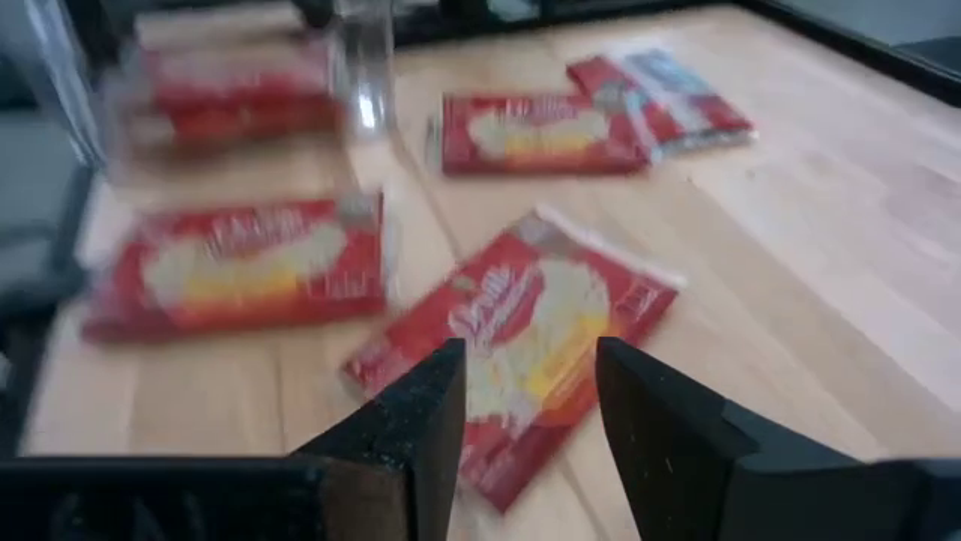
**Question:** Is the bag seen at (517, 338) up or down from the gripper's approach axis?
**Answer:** down

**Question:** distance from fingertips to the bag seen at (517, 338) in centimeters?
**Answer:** 13.7 cm

